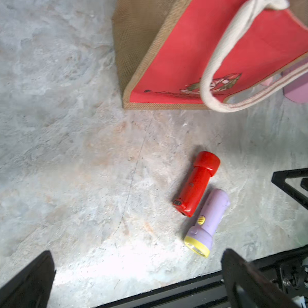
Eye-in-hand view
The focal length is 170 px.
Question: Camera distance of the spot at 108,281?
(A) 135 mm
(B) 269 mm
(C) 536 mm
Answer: (B) 269 mm

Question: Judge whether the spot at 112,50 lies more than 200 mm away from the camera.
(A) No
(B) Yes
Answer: (B) Yes

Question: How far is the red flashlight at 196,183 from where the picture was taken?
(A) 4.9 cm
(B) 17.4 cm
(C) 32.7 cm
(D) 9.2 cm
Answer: (C) 32.7 cm

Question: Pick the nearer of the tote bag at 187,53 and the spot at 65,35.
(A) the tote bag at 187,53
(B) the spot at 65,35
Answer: (A) the tote bag at 187,53

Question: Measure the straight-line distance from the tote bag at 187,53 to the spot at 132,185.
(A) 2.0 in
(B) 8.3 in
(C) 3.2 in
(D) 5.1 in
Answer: (B) 8.3 in

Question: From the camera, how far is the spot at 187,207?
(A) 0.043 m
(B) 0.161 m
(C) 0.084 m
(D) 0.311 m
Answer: (D) 0.311 m

